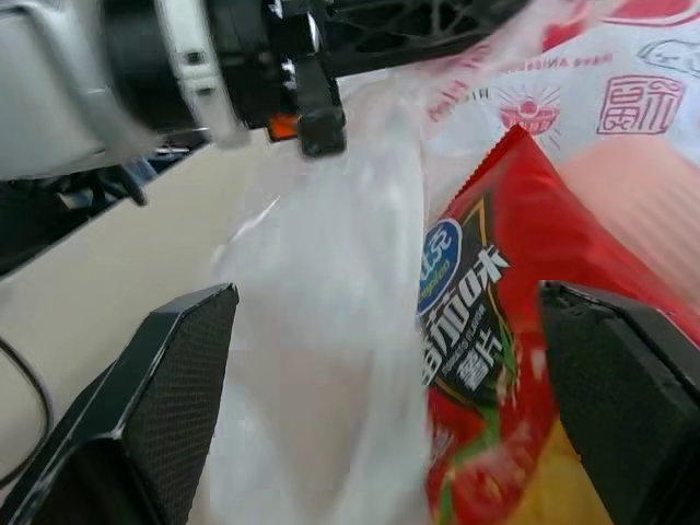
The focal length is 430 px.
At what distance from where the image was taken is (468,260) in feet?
0.532

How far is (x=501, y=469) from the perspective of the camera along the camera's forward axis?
0.412 feet

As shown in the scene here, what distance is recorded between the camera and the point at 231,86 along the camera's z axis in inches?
5.43

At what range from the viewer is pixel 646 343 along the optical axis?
68 mm

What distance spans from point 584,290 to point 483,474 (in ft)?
0.239

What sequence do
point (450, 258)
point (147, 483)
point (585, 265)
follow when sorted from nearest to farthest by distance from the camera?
point (147, 483), point (585, 265), point (450, 258)

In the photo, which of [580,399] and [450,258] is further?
[450,258]

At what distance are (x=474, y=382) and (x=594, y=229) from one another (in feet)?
0.203

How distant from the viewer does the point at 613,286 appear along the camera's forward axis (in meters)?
0.109

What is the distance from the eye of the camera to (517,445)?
0.123m

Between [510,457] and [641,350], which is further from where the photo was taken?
[510,457]

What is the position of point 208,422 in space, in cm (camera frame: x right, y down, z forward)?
(-2.6, 3.1, 8.2)

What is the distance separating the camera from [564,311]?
88mm

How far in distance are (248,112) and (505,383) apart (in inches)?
4.79

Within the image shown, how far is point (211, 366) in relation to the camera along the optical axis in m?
0.086

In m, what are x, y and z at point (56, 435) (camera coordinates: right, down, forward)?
(-0.039, 0.023, 0.057)

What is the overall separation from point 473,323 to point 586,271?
0.045m

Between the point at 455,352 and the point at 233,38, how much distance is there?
0.128 m

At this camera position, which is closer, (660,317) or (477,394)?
(660,317)

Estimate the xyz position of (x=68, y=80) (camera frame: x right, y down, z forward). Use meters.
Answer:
(-0.081, -0.053, 0.125)

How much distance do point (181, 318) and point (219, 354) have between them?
0.020m

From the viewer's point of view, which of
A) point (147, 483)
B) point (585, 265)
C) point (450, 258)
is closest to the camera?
point (147, 483)

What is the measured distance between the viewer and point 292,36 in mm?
138
